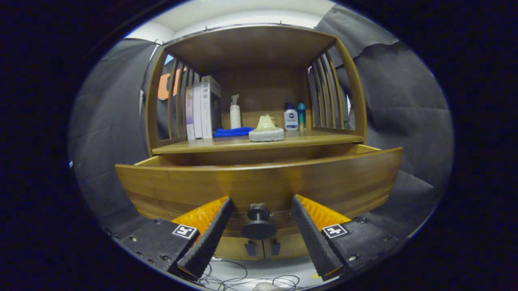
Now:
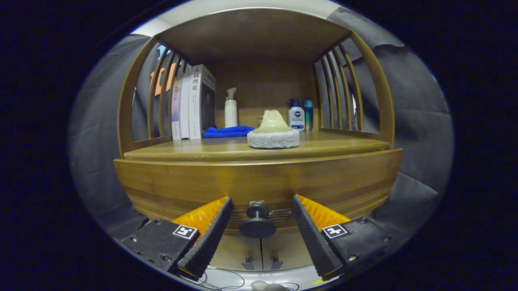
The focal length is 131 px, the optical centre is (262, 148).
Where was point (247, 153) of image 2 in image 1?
[248, 145]
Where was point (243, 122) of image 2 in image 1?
[246, 124]
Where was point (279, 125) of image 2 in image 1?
[269, 125]
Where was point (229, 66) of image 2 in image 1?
[231, 75]
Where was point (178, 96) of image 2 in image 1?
[191, 103]
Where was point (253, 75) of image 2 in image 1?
[253, 83]
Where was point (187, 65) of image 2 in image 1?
[196, 74]
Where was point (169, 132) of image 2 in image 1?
[180, 133]
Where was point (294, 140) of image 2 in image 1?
[278, 136]
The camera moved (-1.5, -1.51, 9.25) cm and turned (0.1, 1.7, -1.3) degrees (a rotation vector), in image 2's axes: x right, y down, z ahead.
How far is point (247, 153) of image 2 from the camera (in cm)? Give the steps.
In image 1: (248, 145)
Lens distortion: small
Corrected for the turn = (248, 145) rotated by (-0.1, -1.7, 1.3) degrees = (244, 145)
Disparity in y = 145 − 153 = -8 px, too small to triangulate
Depth by eye ≈ 15.6 cm
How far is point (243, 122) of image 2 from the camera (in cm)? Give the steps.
In image 1: (246, 124)
Lens distortion: small
Corrected for the turn = (246, 124) rotated by (-0.1, -1.7, 1.3) degrees = (243, 124)
Disparity in y = 124 − 122 = 2 px, too small to triangulate
Depth by eye ≈ 49.7 cm
